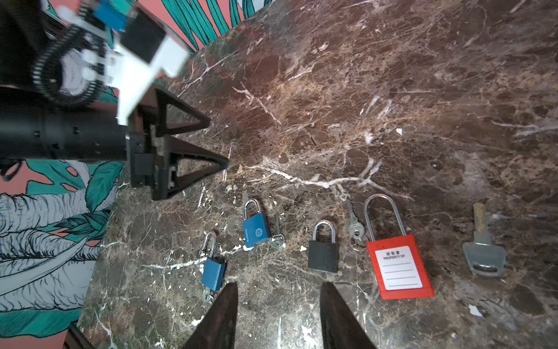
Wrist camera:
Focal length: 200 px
<question>How much jaw opening does the white label require in cm?</question>
<answer>2.8 cm</answer>
<question>What's the z-distance of the round emblem from the camera?
(A) 41.4 cm (B) 26.1 cm (C) 10.3 cm (D) 16.4 cm</question>
<answer>B</answer>
<question>For this image, determine the depth of the smaller blue padlock near (214, 270).
(A) 28.7 cm (B) 62.1 cm</question>
<answer>A</answer>
<question>How far away from the viewer does the grey-headed key near (483, 254) sit?
(A) 15.4 cm (B) 42.6 cm (C) 25.6 cm (D) 9.3 cm</question>
<answer>A</answer>
